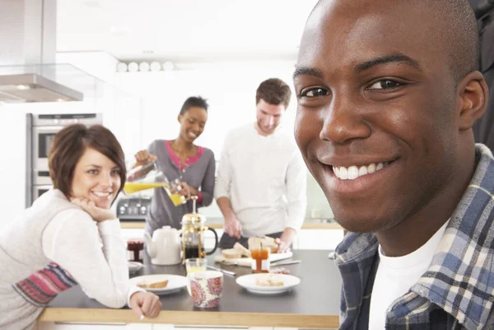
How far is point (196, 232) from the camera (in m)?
1.88
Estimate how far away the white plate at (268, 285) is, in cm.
146.4
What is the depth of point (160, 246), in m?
1.89
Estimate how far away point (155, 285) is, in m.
1.53
